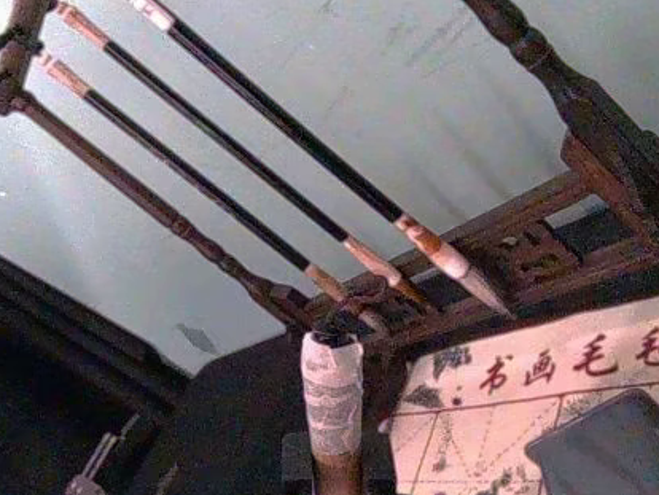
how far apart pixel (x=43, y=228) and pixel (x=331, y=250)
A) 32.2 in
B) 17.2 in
B) 17.2 in
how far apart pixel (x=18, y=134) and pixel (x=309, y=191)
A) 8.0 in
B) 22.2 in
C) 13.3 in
C) 13.3 in
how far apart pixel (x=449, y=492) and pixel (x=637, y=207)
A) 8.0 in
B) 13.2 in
A) 8.0 in
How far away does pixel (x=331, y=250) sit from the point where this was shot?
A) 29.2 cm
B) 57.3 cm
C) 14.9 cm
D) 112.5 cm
B) 57.3 cm
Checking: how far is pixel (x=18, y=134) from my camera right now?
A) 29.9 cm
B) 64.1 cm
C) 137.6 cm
B) 64.1 cm
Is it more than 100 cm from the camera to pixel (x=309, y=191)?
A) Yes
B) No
B) No
